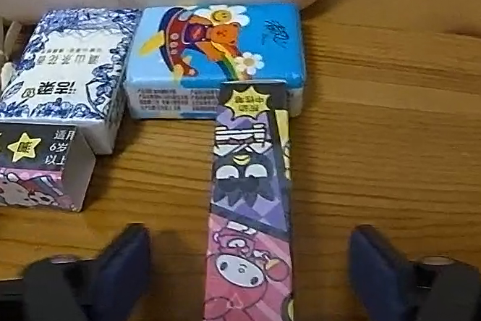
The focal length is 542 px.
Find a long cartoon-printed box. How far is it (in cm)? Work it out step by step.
Pixel: (249, 233)
Edges: (207, 234), (291, 236)
Apparent span = √((291 - 207)² + (236 - 234)²) = 84 px
Physical span ≈ 2.3 cm
Depth = focal length × physical span / apparent span = 542 × 2.3 / 84 = 14.8 cm
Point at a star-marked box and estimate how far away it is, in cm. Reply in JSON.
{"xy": [16, 164], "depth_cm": 16.6}
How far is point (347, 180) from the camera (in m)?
0.19
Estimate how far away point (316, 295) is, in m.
0.16
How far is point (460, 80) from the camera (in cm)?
21.8
